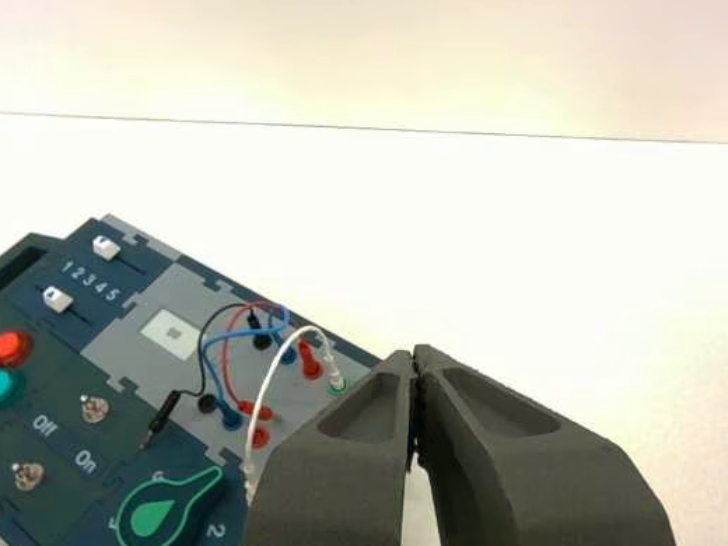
Distance between the spot at pixel x=378, y=256 and the spot at pixel x=32, y=300 please
a. 140 millimetres
b. 203 millimetres
c. 294 millimetres
d. 425 millimetres
c
As seen in the photo, which lies farther from the camera: the spot at pixel x=632, y=154 or the spot at pixel x=32, y=300?
a. the spot at pixel x=32, y=300
b. the spot at pixel x=632, y=154
b
Is the spot at pixel x=333, y=378 nearer the camera than the spot at pixel x=424, y=161 is?
a. Yes
b. No
a
